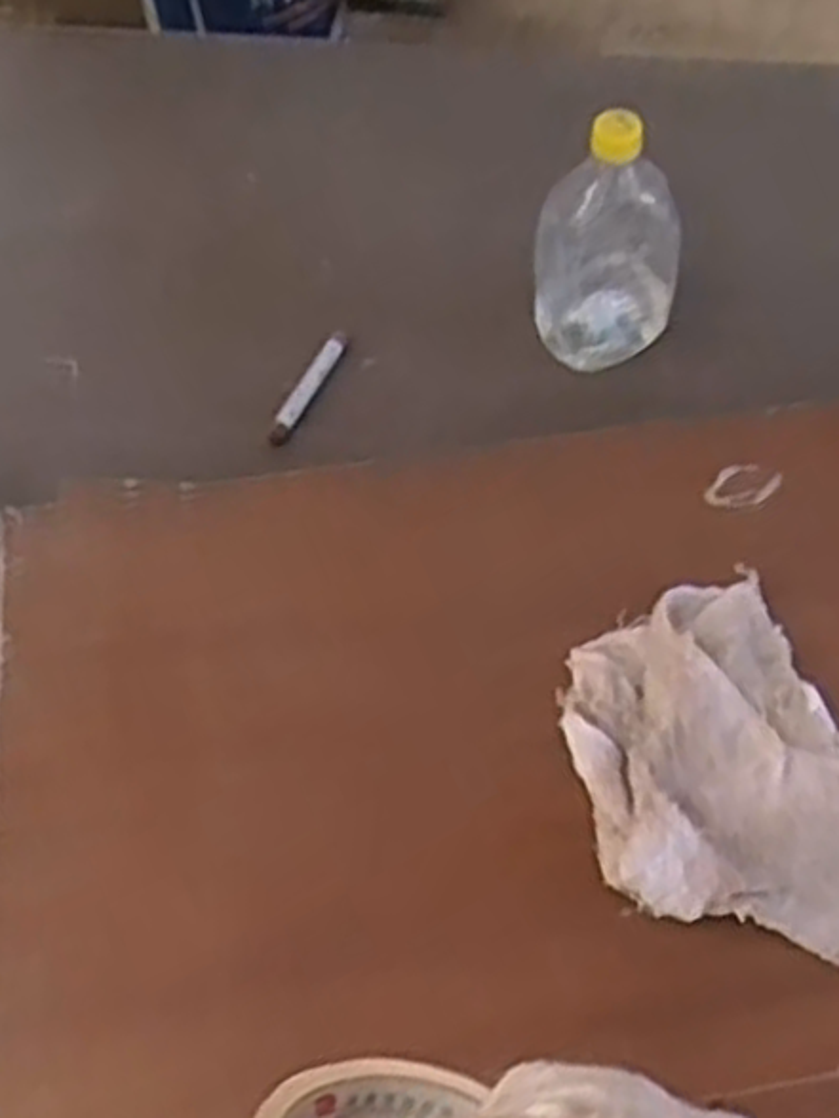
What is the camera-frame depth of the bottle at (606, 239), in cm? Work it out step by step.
Opposite edges: (609, 107), (609, 368)
Physical span parallel to the image plane ~ 17.3 cm
Apparent span = 368 - 107 = 261 px
Focal length ~ 1320 px
Distance = focal length * physical span / apparent span = 1320 * 17.3 / 261 = 87.5 cm
